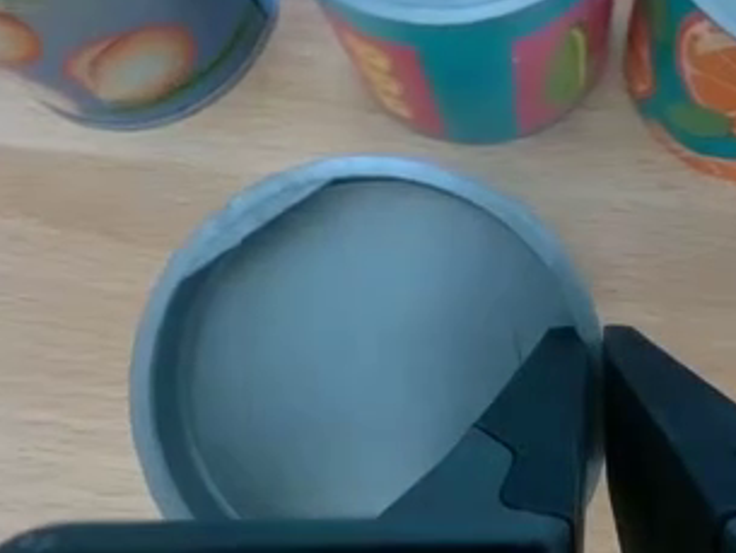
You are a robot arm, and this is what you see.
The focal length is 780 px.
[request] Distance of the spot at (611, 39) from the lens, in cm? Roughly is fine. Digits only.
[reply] 17
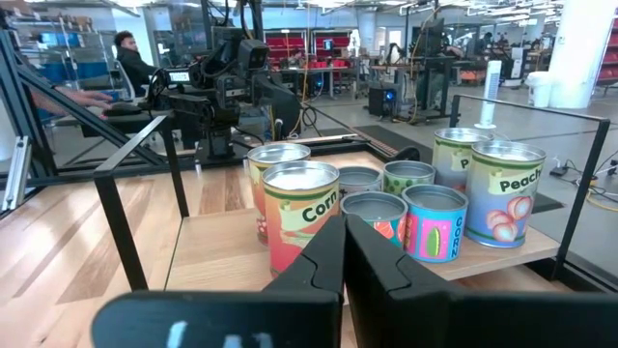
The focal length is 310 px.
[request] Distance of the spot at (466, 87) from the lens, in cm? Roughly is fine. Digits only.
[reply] 507
